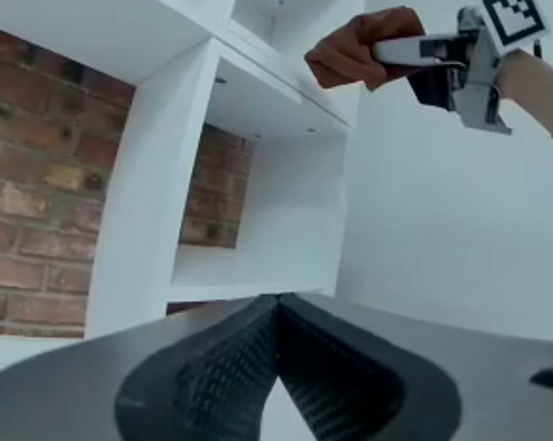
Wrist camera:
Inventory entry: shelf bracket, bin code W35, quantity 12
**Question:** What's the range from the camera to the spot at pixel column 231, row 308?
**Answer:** 10.4 cm

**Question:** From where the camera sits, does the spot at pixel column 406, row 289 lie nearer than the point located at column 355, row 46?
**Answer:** no

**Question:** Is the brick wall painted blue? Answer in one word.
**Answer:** No

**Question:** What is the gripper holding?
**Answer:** The gripper isn't visibly holding anything.

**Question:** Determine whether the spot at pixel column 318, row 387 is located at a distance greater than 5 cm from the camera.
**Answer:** yes

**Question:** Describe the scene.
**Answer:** A white shelving unit with open compartments stands in front of a red brick wall, with a plain pale surface to the right. At the upper right, a hand grips a device that has a black-and-white square marker on it. Dark gripper fingers meet at the bottom of the view.

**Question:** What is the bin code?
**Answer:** W35

